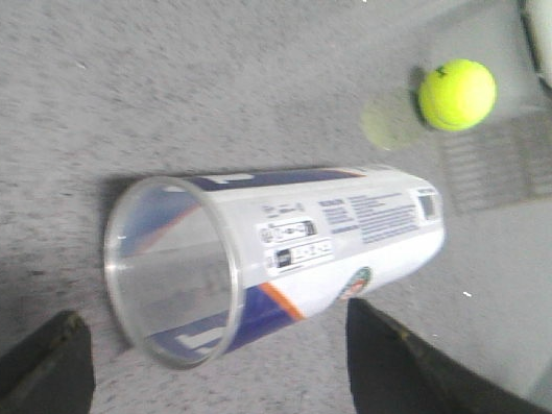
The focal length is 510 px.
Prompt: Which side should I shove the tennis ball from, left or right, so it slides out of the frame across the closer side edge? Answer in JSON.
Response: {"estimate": "left"}

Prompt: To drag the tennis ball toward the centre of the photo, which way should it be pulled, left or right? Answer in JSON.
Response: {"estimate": "left"}

